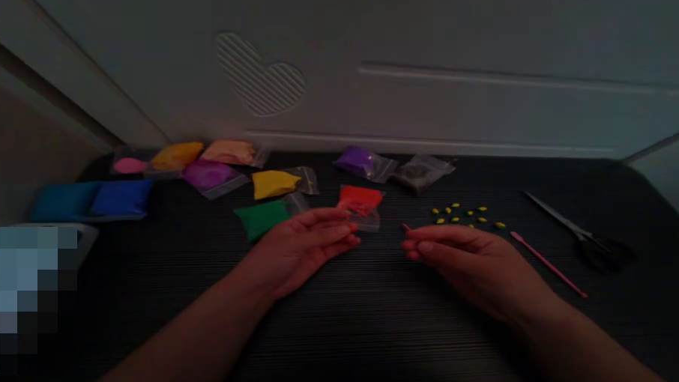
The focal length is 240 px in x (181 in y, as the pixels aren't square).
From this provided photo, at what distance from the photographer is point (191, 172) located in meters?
0.313

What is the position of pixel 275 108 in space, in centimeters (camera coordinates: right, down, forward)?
(-7.2, -12.3, 29.5)

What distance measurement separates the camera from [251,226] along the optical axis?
0.256 metres

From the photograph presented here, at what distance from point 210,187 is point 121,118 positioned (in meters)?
0.147

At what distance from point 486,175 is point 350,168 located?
0.624ft

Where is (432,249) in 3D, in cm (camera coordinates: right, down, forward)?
(7.2, 5.9, 17.2)

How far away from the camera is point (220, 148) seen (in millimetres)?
322

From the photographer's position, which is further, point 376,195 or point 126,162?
point 126,162

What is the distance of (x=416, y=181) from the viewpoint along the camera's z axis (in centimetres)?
30.5

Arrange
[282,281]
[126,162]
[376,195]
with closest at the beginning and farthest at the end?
[282,281] < [376,195] < [126,162]

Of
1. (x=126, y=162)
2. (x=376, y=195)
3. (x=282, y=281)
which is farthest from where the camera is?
(x=126, y=162)

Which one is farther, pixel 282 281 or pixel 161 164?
pixel 161 164

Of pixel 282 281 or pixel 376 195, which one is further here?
pixel 376 195

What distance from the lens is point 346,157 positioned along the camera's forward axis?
0.327m

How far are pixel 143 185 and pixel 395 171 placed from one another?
0.303 meters

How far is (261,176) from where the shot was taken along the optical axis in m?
0.308

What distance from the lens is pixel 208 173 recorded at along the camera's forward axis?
312mm

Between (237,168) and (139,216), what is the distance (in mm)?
124

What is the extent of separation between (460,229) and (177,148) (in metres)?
0.337

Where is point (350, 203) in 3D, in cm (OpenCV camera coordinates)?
(1.3, 2.0, 27.8)

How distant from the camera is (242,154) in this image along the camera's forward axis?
1.048 feet

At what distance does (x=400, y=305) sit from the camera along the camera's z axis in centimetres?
22.6

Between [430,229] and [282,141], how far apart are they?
25.7cm
